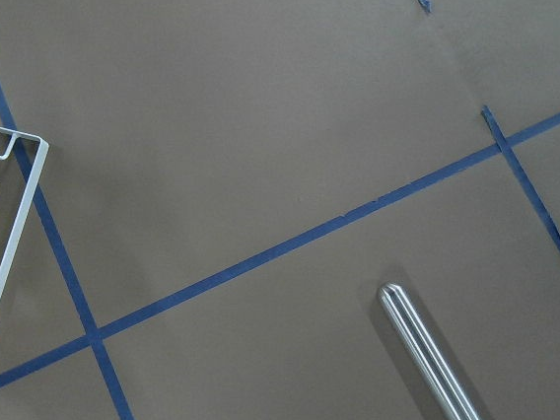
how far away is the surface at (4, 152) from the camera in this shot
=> Around 15.8 in.
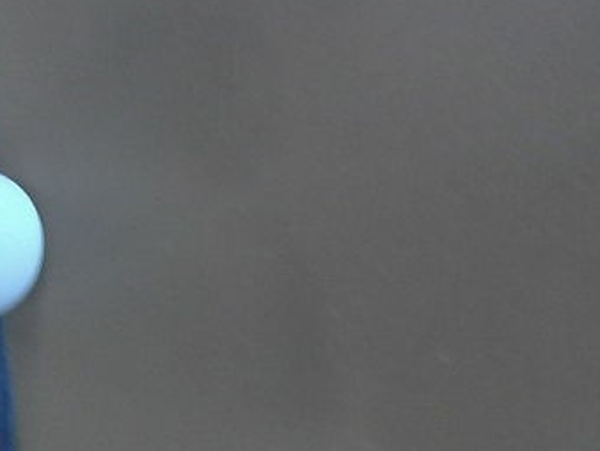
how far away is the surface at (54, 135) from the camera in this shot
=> Around 13.0 in.
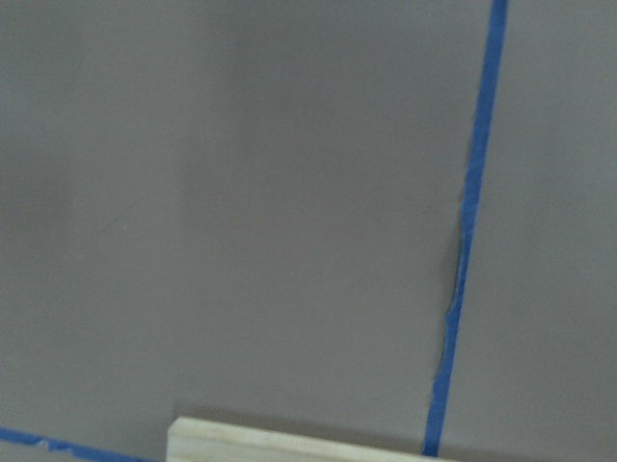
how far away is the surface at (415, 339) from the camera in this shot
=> Around 11.2 in.
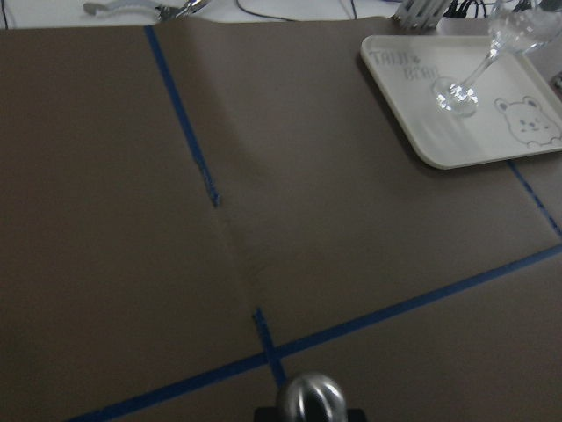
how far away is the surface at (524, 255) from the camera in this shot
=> Around 16.4 in.
